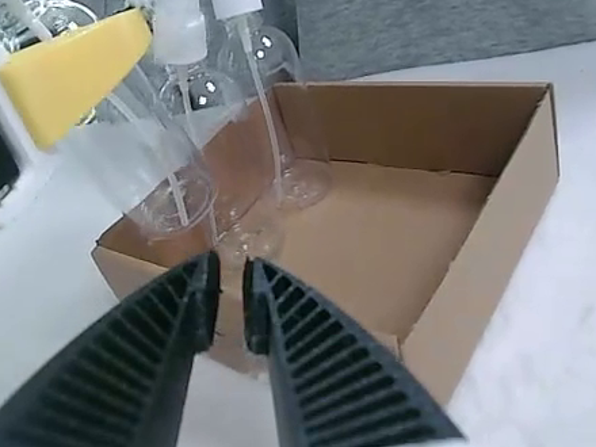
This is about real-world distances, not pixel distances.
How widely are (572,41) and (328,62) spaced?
0.16m

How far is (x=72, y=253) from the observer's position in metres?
0.40

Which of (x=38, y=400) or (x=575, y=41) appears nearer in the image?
(x=38, y=400)

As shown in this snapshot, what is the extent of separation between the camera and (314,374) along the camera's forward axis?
0.338ft

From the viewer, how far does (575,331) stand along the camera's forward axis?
24.1 cm

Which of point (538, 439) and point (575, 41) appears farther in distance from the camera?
point (575, 41)

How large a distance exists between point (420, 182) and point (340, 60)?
0.14 m

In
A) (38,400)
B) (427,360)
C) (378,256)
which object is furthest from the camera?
(378,256)

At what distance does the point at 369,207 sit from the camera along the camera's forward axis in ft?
1.10

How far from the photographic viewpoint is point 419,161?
345 millimetres

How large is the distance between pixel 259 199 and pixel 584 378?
0.613ft

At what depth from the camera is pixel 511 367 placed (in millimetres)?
234

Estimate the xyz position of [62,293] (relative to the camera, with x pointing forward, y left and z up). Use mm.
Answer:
(367, 143, -43)

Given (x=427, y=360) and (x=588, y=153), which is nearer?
(x=427, y=360)

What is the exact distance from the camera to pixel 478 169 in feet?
1.06

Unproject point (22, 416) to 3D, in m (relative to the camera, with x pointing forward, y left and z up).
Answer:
(0.087, 0.040, -0.028)

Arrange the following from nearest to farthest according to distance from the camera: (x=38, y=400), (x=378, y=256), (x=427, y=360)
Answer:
(x=38, y=400)
(x=427, y=360)
(x=378, y=256)

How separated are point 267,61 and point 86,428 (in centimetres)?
25.8

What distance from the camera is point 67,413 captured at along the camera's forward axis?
0.293 ft

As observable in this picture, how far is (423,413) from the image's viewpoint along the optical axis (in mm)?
93

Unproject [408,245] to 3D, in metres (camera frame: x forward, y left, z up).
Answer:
(0.302, -0.054, -0.011)

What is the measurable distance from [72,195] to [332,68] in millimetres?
225

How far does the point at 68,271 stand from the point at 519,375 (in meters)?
0.28
